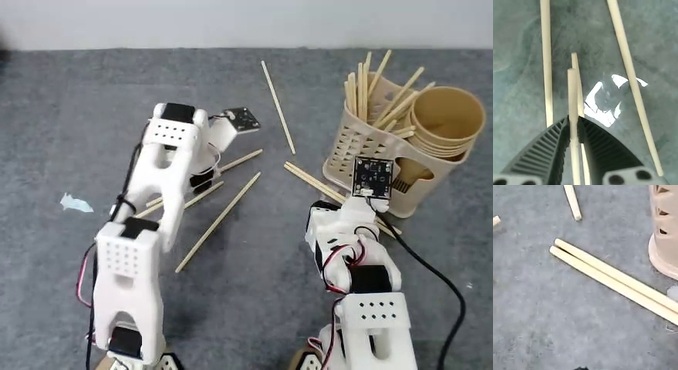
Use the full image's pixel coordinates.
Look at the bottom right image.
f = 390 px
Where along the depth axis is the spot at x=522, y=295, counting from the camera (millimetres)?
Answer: 230 millimetres
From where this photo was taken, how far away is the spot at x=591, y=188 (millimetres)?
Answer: 257 millimetres
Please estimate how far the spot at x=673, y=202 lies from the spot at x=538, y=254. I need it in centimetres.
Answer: 10 centimetres
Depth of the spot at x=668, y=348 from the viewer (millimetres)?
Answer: 199 millimetres
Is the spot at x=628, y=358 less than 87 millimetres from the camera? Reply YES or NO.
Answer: NO
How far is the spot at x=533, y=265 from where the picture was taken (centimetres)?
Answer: 24 centimetres
